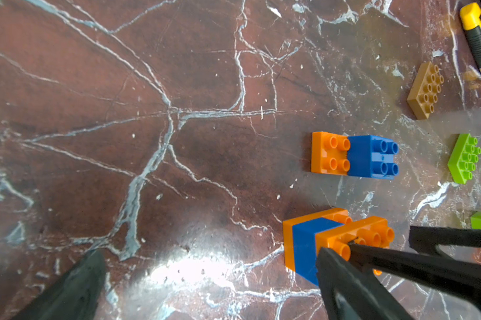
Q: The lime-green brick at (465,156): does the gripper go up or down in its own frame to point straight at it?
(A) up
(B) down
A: B
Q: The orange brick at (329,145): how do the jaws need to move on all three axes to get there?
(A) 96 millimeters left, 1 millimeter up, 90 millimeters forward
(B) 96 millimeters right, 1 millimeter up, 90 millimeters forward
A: B
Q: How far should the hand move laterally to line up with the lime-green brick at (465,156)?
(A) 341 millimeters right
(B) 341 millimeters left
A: A
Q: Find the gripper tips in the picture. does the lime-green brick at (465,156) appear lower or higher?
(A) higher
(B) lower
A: A
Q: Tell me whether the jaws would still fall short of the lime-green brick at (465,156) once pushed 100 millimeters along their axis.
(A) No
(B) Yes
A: B
